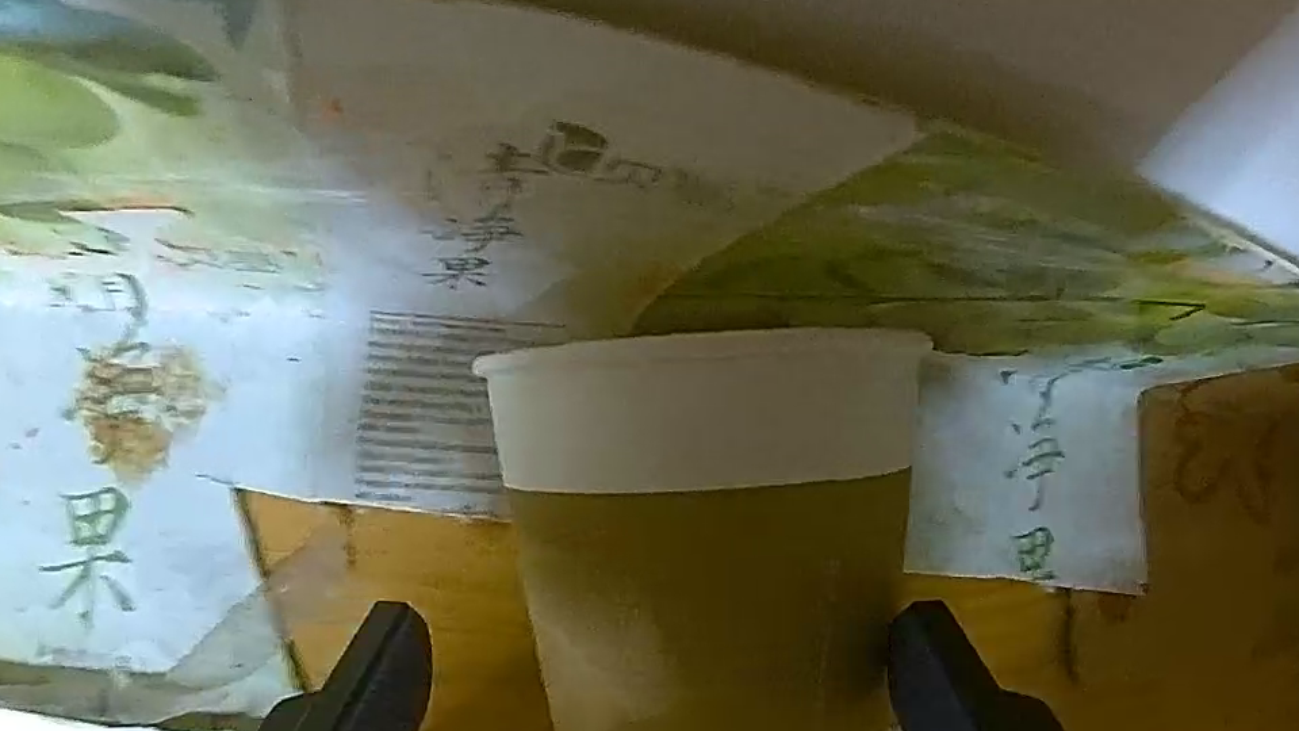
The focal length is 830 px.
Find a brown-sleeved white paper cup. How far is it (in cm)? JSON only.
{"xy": [705, 496], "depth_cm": 10.5}
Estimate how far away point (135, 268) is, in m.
0.125
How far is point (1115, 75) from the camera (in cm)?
6.9
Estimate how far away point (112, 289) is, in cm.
13.4
